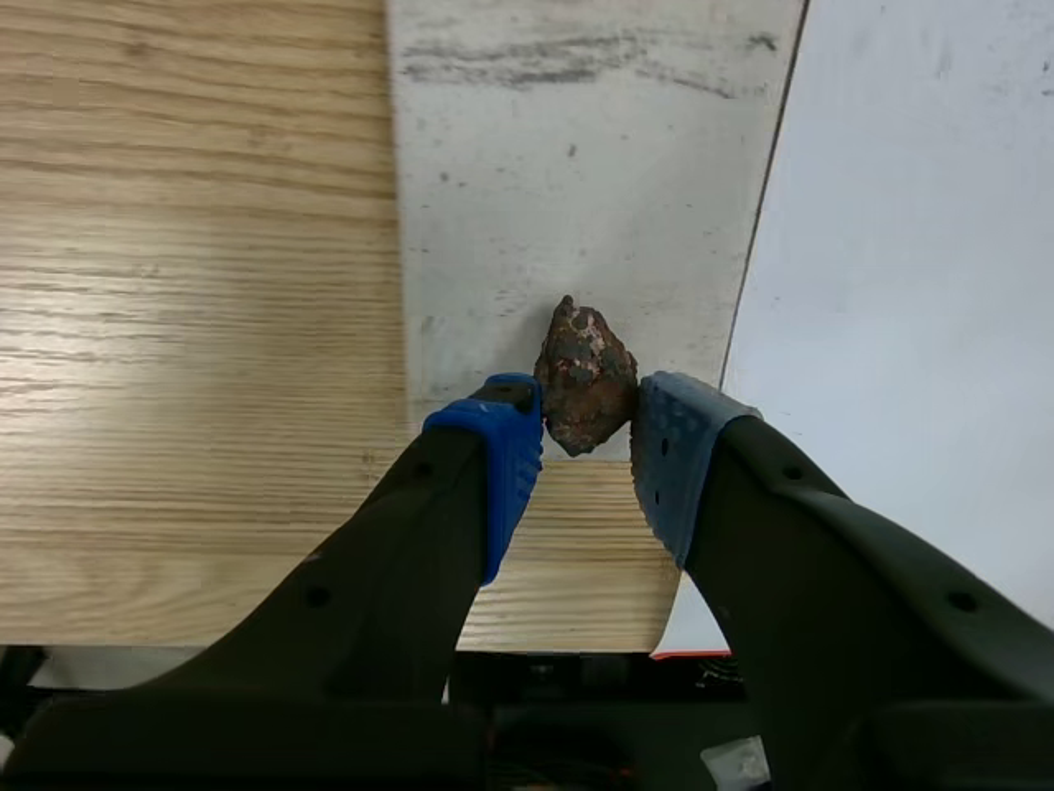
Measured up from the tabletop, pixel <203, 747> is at 9 centimetres.
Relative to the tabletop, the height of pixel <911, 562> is 7 centimetres.
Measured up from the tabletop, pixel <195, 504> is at 0 centimetres.
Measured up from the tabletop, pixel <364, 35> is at 0 centimetres.
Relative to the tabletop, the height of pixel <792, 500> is 5 centimetres.
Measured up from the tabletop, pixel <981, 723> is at 9 centimetres.
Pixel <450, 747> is 9 centimetres above the tabletop.
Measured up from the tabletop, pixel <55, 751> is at 9 centimetres.
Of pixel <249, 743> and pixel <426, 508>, pixel <426, 508> is lower.
